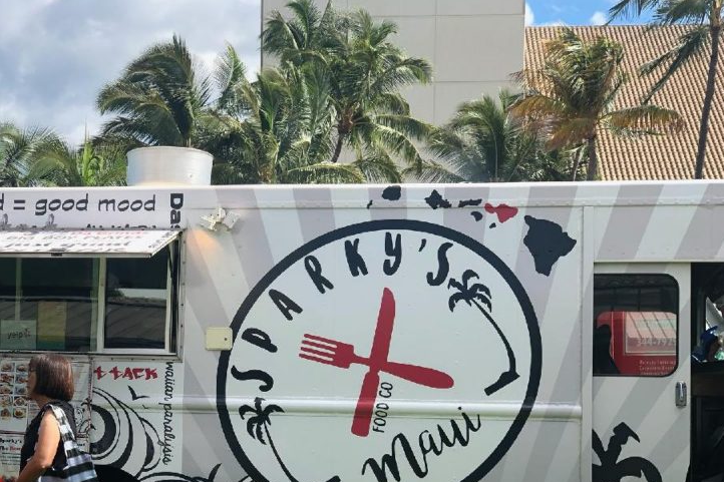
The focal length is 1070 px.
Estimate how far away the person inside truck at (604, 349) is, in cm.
748.0
